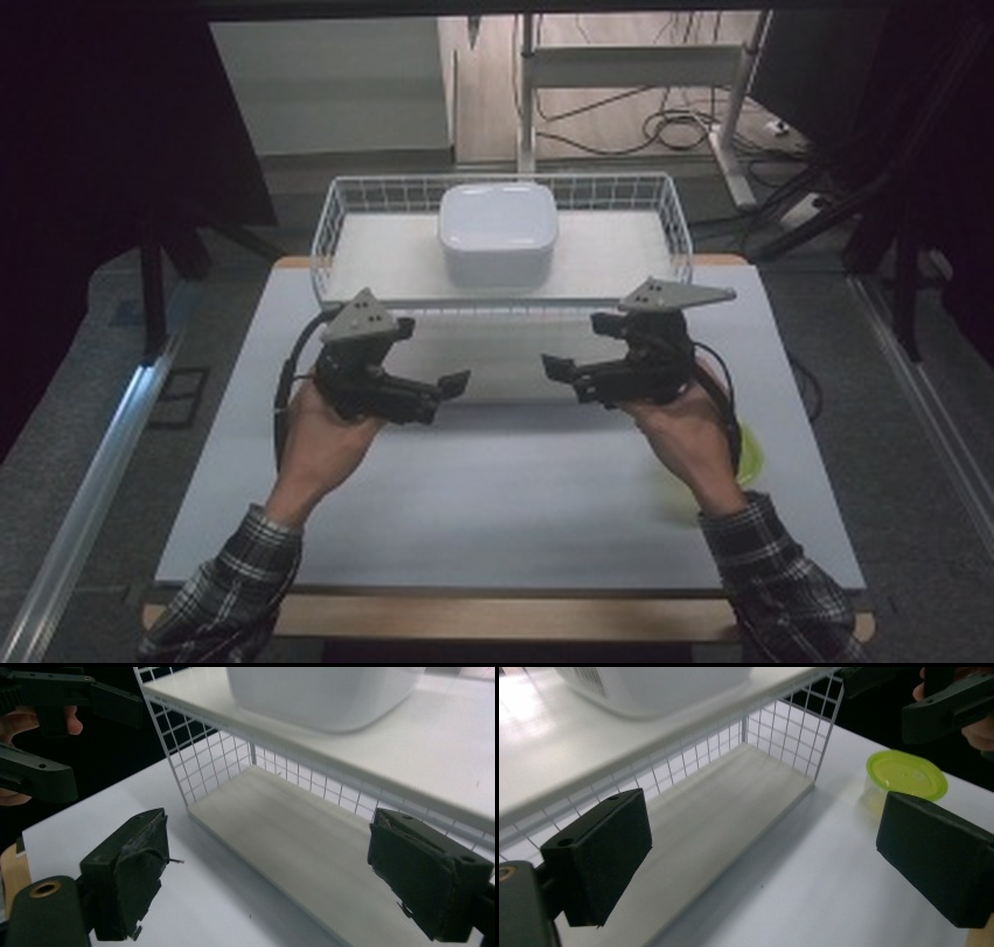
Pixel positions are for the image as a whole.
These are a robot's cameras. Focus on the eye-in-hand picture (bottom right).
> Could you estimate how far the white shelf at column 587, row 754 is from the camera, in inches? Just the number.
5.0
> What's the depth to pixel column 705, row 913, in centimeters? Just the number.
27.2
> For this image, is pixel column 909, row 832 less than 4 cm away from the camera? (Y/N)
N.
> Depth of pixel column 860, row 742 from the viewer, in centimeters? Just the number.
51.3
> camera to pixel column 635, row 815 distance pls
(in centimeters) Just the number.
8.6
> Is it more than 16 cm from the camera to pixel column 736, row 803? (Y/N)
Y.
